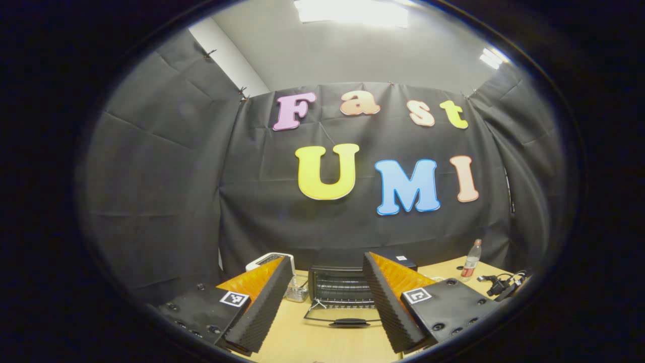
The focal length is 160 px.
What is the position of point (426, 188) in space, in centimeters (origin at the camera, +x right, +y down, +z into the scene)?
(56.9, 2.2, 75.1)

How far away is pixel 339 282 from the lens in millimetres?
566

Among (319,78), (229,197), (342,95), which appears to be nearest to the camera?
(229,197)

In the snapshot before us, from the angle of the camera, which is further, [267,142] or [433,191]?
[267,142]

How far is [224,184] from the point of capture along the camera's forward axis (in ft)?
2.917

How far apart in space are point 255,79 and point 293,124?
77.56 inches

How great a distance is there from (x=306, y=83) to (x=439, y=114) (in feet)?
7.660

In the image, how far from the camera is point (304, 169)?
869mm

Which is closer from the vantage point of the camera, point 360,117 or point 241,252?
point 241,252

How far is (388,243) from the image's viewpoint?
28.21 inches

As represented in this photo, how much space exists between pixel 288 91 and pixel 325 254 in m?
1.354

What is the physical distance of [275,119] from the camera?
1.029m

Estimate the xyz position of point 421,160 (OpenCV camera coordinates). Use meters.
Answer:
(0.566, -0.161, 0.795)

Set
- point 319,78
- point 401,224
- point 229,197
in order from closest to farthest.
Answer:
point 401,224
point 229,197
point 319,78

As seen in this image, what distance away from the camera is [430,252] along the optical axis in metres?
0.655

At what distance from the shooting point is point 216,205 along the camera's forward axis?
801 mm

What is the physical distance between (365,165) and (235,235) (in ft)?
2.879

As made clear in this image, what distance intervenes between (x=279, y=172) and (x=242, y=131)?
523 mm

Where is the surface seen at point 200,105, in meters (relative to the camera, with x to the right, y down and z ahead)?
(-0.827, -0.609, 0.723)

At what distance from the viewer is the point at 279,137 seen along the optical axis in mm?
965

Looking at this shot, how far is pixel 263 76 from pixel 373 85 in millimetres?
2198

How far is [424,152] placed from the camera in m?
0.803

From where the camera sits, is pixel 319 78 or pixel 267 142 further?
pixel 319 78
